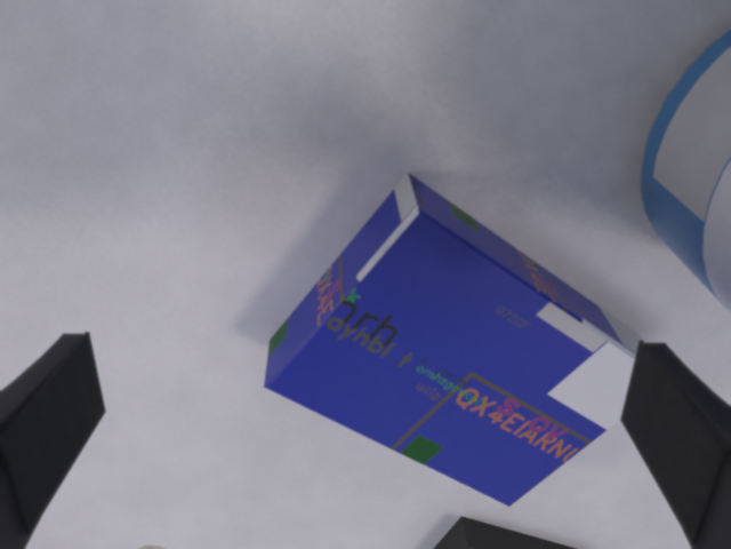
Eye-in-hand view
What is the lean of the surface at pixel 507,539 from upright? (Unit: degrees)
0
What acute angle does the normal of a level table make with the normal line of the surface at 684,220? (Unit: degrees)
90
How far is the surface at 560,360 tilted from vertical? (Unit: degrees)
90
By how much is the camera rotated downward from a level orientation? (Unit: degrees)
58
